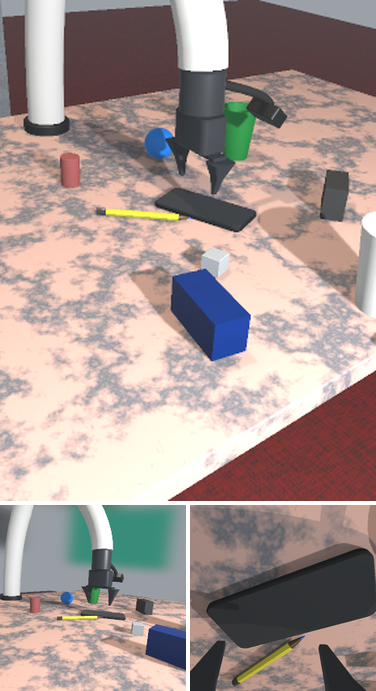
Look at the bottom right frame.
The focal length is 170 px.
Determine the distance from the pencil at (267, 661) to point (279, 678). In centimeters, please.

6.6

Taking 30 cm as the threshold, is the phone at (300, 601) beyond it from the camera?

no

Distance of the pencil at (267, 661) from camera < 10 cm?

no

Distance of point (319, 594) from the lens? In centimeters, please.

15.1

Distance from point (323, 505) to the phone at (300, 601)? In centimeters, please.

7.6

